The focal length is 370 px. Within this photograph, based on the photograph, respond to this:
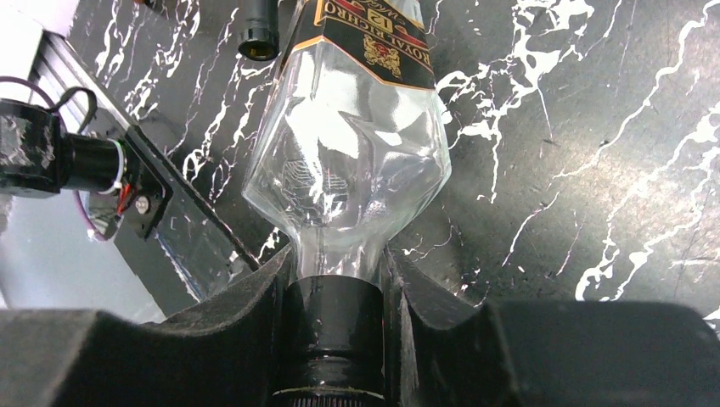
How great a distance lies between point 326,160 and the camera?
117mm

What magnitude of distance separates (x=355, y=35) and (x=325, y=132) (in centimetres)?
4.5

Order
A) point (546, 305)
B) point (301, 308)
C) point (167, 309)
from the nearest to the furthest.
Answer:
1. point (546, 305)
2. point (301, 308)
3. point (167, 309)

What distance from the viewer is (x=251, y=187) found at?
13.3 cm

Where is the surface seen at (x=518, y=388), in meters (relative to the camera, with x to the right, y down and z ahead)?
(0.014, 0.016, 0.033)

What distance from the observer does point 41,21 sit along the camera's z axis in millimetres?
550

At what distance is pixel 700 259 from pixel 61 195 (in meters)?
0.689

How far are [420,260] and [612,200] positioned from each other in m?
0.116

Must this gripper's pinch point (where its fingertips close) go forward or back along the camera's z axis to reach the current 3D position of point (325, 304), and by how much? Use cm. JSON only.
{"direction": "back", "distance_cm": 4.3}

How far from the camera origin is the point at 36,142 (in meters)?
0.337

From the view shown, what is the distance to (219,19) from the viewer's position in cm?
37.0

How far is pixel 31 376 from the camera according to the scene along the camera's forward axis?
3.0 centimetres

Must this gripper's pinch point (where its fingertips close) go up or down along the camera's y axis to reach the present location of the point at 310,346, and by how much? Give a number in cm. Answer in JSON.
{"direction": "down", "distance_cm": 2.0}

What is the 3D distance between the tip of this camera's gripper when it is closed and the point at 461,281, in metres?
0.117

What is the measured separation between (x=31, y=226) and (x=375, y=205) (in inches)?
26.92

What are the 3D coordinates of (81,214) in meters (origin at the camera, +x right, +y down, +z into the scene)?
(-0.356, 0.009, 0.464)

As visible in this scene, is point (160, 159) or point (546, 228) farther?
point (160, 159)

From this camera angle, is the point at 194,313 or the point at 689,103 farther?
the point at 689,103

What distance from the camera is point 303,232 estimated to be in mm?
121

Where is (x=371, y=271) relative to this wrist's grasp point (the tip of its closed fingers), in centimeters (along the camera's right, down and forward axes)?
(1.1, 0.3, -3.3)

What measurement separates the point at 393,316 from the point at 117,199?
44.8 cm

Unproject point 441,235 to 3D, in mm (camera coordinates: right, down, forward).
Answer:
(53, 19, 244)

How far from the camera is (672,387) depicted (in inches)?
1.15

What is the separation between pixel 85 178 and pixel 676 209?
0.502 m

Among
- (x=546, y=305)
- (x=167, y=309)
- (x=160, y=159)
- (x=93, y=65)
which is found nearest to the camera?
(x=546, y=305)

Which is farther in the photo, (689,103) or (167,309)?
(167,309)

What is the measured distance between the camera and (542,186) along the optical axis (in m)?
0.216
